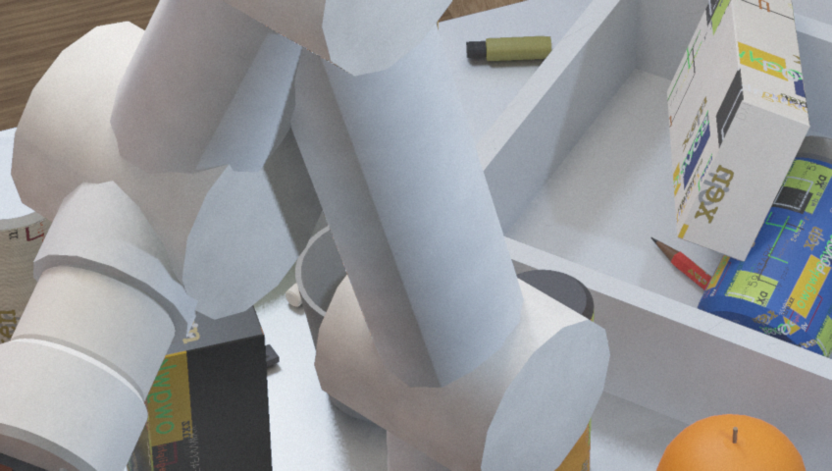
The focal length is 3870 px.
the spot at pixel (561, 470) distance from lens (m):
2.06
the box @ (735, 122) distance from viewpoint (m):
2.06
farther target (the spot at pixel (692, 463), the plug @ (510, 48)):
plug @ (510, 48)
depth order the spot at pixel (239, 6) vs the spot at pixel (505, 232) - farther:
spot at pixel (505, 232)
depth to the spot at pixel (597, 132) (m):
2.29
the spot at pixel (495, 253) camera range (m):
1.79
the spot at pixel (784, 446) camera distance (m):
2.02
